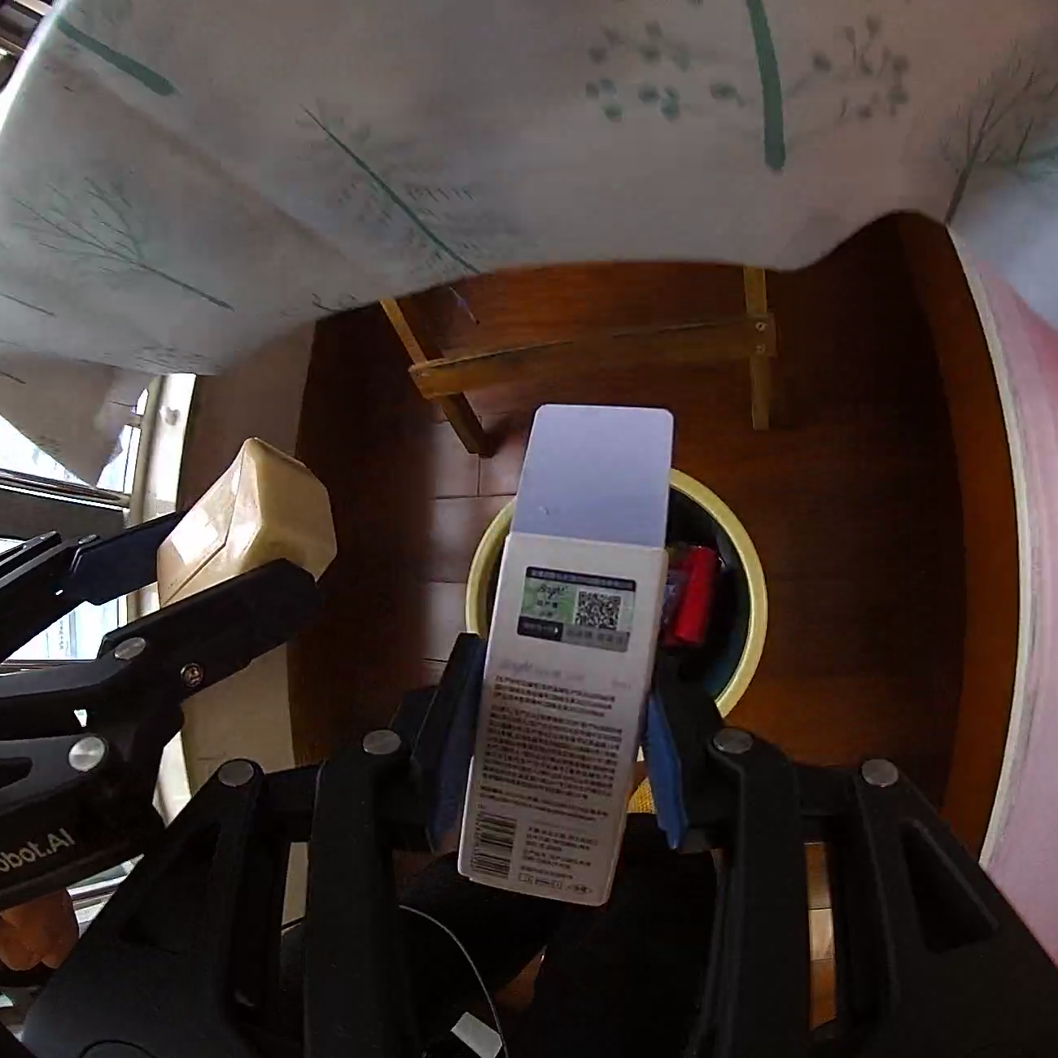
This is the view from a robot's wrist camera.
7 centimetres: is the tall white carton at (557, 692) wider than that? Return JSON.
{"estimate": false}

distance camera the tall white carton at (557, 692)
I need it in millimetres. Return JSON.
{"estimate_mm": 93}

